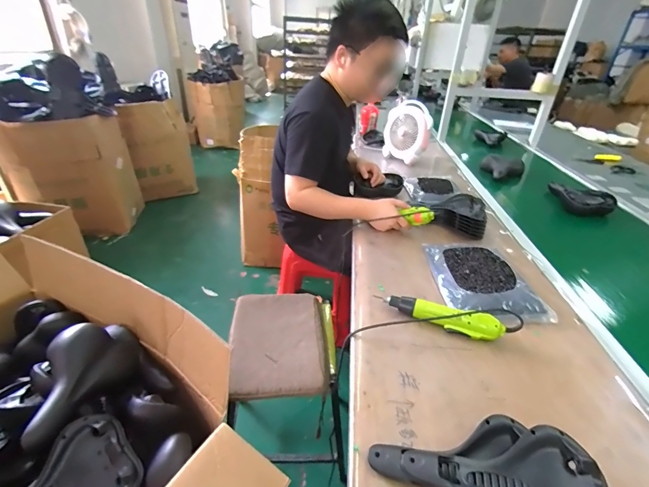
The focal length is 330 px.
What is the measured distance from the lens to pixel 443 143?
2031mm

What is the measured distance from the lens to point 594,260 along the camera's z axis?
179.1 cm

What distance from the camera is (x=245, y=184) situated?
1888 millimetres

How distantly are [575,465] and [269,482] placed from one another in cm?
50.9

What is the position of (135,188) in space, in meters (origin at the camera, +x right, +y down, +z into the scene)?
(-1.292, -0.374, 2.286)

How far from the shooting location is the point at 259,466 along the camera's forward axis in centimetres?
66.1

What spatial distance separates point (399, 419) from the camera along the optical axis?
1.742 ft

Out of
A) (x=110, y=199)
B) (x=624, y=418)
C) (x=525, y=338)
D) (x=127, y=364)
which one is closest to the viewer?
(x=624, y=418)

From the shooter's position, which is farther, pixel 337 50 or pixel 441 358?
pixel 337 50

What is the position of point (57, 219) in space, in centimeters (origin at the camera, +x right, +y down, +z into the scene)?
(-111.9, -10.3, 140.1)

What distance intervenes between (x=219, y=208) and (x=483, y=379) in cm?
251.3

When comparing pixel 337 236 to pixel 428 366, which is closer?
pixel 428 366

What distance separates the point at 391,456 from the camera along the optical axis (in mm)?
466

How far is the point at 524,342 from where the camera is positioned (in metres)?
0.691

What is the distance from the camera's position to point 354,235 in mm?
1034

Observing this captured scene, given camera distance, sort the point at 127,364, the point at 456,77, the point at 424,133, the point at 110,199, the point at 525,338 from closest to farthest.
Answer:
the point at 525,338
the point at 127,364
the point at 424,133
the point at 456,77
the point at 110,199

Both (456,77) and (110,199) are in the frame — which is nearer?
(456,77)

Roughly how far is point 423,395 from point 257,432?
0.827 meters

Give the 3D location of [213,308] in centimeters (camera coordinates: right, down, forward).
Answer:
(-57.4, 33.7, 172.3)

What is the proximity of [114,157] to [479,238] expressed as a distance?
209.6 cm

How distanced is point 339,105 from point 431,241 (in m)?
0.578

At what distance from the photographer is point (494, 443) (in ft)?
1.551

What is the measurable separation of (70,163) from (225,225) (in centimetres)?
103.2
